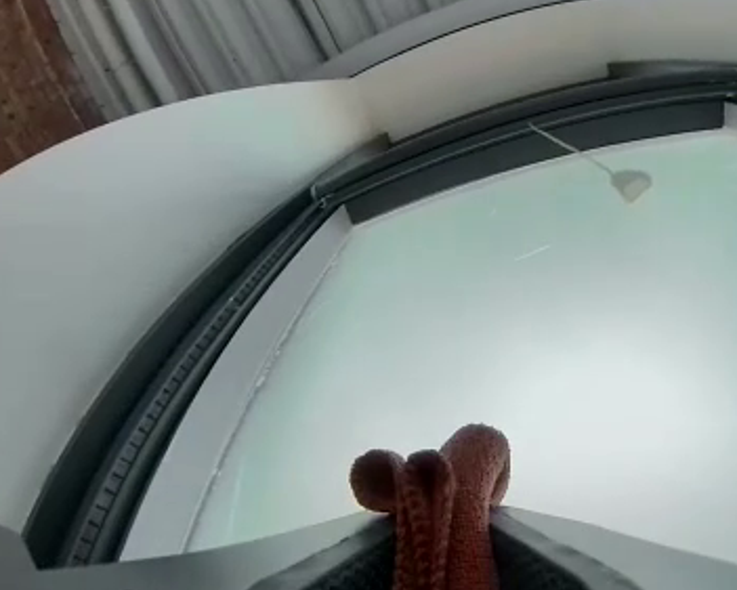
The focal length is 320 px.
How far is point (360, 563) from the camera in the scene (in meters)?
0.064

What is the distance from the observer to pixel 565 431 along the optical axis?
139 millimetres

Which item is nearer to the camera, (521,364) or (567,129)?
(521,364)

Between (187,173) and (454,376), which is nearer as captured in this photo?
(454,376)

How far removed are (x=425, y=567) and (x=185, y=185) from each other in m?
0.554

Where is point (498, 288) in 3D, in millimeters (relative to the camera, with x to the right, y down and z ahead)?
(118, -8, 274)

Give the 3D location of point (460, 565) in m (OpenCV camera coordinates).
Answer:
(0.021, 0.072, 0.063)

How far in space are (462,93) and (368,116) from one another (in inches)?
14.63

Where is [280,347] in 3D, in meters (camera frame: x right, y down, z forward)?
(-0.115, 0.065, 0.413)

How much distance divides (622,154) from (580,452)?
51.2 centimetres

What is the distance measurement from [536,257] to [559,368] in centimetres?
14.7

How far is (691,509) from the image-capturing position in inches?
2.80

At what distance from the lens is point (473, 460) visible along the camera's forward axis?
0.087 m

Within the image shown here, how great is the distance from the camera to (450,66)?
1050 millimetres

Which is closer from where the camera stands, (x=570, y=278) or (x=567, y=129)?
(x=570, y=278)

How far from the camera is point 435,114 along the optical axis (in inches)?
45.80

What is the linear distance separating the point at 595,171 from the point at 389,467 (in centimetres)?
50.3

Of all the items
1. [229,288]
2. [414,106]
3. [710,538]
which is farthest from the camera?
[414,106]

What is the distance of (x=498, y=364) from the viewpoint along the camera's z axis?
0.673 ft

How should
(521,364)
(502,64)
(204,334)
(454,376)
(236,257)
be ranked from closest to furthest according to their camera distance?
(521,364)
(454,376)
(204,334)
(236,257)
(502,64)

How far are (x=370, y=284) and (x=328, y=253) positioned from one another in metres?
0.186

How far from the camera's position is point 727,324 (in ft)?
0.396

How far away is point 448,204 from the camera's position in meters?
0.528
